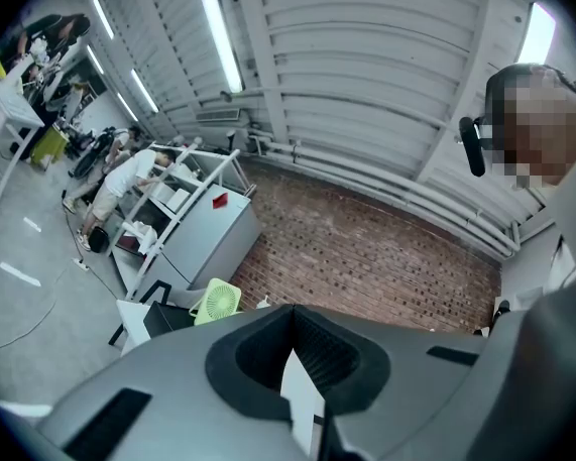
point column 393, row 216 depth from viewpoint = 167 centimeters
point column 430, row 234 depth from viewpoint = 148 centimeters
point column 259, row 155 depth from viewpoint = 223 centimeters
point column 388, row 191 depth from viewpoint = 157 centimeters
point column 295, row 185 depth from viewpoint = 210 centimeters
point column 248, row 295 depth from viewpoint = 152 centimeters
